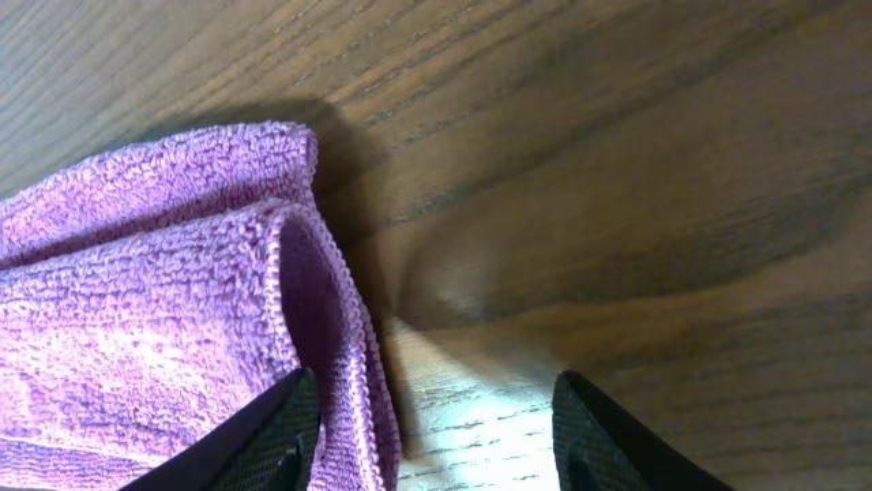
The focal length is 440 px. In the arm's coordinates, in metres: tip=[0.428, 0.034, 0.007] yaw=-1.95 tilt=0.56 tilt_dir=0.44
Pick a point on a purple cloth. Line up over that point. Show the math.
Purple cloth: at (170, 258)
Where the gripper would land: (462, 378)
Error right in the picture: about -0.067 m
Error up in the picture: about 0.029 m
Picture right, in the arm's axes = (cos(yaw), sin(yaw)) = (cos(-1.95), sin(-1.95)) = (-0.370, -0.929)
Picture up, in the arm's axes = (-sin(yaw), cos(yaw)) = (0.929, -0.370)
Move = error right * picture right + error up * picture up = -0.067 * (-0.370, -0.929) + 0.029 * (0.929, -0.370) = (0.052, 0.052) m
Target = tip + move = (0.428, 0.034) + (0.052, 0.052) = (0.480, 0.086) m
Length of the move = sqrt(0.052^2 + 0.052^2) = 0.074 m
Lined up to begin with (within 0.02 m)? 0.074 >= 0.02, so no
